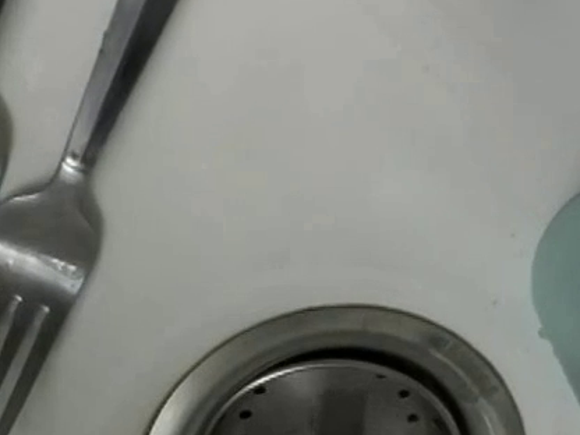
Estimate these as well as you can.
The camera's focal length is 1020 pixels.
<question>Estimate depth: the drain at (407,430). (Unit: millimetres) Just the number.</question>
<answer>292</answer>
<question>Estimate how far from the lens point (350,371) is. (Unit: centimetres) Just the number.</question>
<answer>28.9</answer>
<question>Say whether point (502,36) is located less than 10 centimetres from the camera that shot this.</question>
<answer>nope</answer>
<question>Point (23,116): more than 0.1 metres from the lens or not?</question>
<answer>yep</answer>
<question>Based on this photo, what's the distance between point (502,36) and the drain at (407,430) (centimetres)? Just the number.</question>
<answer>11.3</answer>
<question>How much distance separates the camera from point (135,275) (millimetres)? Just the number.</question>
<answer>277</answer>
